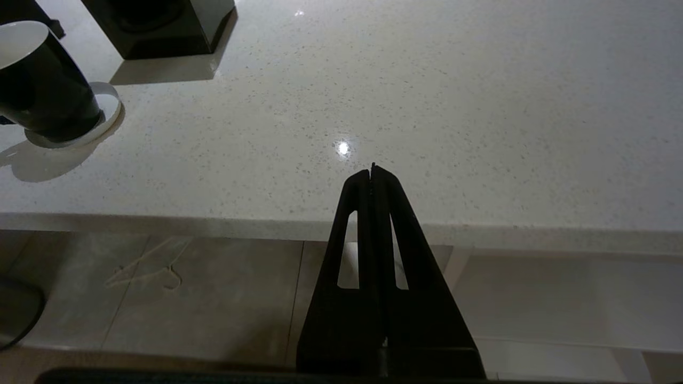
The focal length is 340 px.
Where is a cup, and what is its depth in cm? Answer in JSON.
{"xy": [37, 86], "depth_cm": 32.0}
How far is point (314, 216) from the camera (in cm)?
29.4
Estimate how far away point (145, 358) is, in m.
1.074
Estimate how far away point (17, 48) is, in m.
0.332
